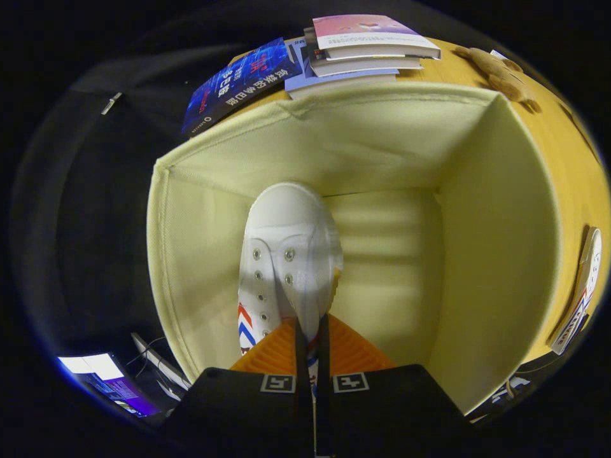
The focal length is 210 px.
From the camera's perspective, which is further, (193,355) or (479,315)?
(193,355)

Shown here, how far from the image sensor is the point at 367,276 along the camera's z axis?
0.22m

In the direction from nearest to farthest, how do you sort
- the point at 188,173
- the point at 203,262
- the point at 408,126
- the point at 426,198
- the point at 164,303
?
the point at 408,126
the point at 164,303
the point at 188,173
the point at 203,262
the point at 426,198

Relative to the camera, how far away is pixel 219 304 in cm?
15.3

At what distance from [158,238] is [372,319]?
0.23 meters

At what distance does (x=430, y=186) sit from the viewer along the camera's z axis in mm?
182

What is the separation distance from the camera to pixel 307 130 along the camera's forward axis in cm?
9.1

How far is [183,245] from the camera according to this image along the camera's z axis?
128 mm

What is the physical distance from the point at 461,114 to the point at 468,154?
50 millimetres

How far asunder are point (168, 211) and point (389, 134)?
142 millimetres

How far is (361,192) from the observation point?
0.711ft

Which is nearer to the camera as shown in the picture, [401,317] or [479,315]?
[479,315]

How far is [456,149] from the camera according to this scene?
9.4cm

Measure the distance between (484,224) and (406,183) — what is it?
0.10 m

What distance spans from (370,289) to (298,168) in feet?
0.54

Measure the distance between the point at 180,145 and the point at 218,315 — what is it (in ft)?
0.48

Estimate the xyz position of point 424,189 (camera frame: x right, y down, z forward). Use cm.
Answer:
(12.5, -4.9, 19.2)

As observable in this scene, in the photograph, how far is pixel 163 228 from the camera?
0.11 m

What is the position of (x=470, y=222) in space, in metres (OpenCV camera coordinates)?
(0.115, -0.006, 0.114)

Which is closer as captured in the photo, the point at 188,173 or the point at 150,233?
the point at 150,233

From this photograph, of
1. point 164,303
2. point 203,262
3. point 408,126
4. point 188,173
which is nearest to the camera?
point 408,126

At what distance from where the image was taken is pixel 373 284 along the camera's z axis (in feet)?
0.70

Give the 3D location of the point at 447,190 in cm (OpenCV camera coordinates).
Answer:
(12.7, -4.2, 15.5)
